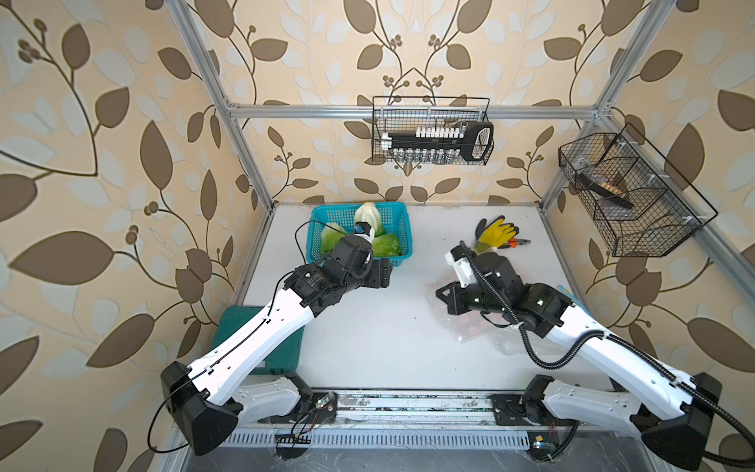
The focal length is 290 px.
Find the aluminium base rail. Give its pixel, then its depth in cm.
(413, 421), 74.7 cm
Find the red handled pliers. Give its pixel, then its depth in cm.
(512, 242), 107.8 cm
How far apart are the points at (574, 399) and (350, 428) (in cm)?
51.4
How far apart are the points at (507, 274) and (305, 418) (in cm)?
61.1
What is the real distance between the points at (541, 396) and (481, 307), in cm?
25.2
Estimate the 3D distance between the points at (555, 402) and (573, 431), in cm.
19.0
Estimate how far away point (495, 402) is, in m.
0.756
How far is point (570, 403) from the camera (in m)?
0.575
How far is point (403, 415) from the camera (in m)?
0.747
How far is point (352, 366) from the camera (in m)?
1.148
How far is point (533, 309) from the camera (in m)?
0.488
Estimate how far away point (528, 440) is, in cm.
71.3
